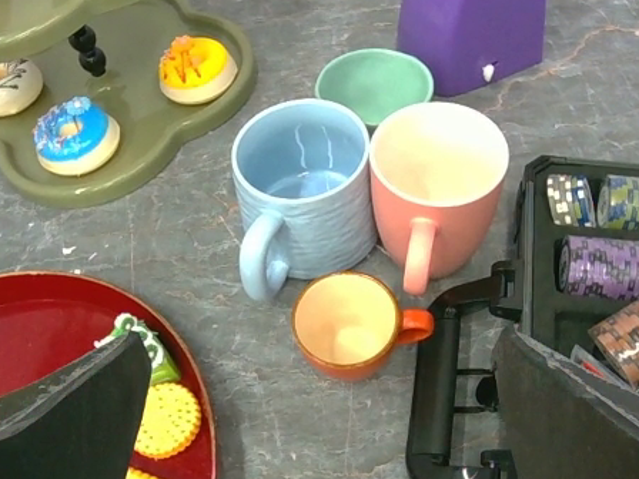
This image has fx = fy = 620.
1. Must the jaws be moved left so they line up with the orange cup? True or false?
false
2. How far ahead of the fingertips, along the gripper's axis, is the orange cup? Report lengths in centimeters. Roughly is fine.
13
